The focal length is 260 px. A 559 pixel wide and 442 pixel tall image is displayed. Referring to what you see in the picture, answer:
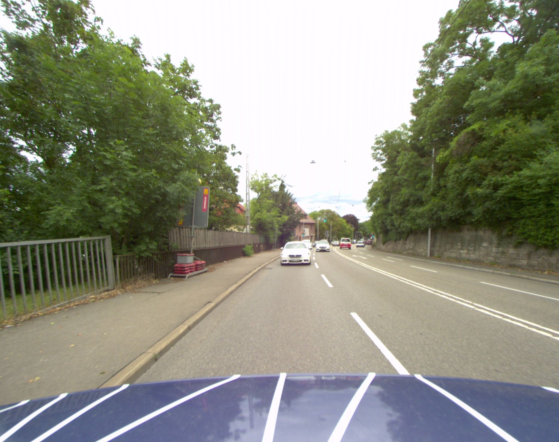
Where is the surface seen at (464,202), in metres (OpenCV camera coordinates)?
(11.93, -1.14, 16.84)

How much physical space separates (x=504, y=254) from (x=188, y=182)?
16.5 metres

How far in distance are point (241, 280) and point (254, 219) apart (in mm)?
21163

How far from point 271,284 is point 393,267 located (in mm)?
8841

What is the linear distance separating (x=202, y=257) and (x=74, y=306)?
738 centimetres

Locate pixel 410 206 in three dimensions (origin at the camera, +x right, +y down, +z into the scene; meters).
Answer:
(12.52, -1.30, 24.98)

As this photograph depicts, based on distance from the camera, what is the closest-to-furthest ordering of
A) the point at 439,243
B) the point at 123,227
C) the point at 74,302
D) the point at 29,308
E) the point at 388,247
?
the point at 29,308 → the point at 74,302 → the point at 123,227 → the point at 439,243 → the point at 388,247

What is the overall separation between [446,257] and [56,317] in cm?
2286

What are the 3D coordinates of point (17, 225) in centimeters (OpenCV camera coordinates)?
(-655, 15, 669)

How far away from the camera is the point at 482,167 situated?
47.0 feet

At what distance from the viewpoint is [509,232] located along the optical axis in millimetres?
13637

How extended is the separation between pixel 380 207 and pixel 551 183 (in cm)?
2711

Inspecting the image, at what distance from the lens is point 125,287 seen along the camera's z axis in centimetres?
707

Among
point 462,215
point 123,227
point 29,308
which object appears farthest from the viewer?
point 462,215

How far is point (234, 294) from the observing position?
310 inches

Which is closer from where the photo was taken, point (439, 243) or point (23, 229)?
point (23, 229)

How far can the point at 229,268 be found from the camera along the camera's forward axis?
13743 mm

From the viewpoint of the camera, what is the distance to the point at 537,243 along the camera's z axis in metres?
11.9

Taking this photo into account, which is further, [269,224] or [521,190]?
[269,224]

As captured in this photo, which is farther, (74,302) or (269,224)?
(269,224)

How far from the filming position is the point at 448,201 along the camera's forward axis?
62.8 ft

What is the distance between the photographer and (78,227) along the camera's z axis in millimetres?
6632

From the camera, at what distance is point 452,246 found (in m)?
19.2
